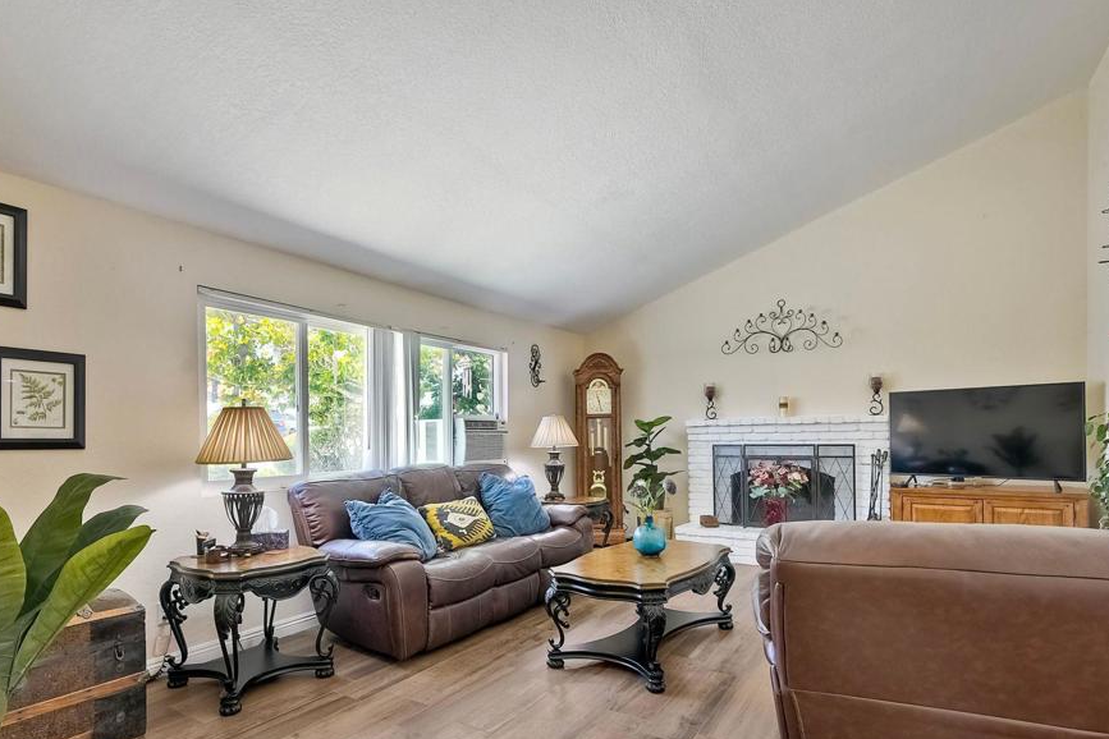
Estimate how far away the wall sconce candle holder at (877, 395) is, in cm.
510.2
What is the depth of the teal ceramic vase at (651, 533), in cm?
325.2
